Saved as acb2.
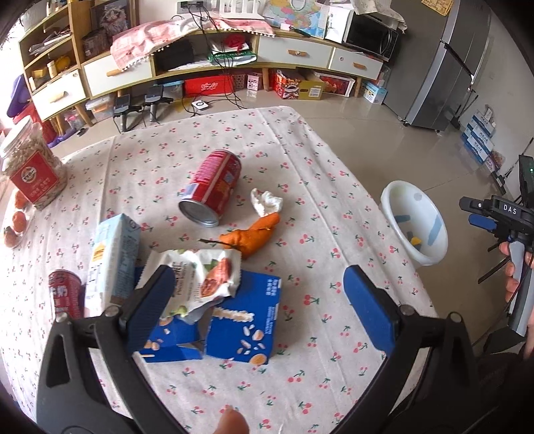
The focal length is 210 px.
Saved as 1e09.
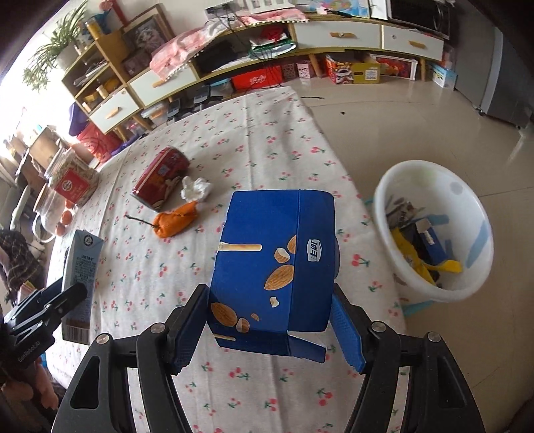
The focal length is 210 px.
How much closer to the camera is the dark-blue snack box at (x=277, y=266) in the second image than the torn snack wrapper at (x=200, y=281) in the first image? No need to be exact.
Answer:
8 centimeters
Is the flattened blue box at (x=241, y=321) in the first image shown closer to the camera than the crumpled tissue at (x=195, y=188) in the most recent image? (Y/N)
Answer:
Y
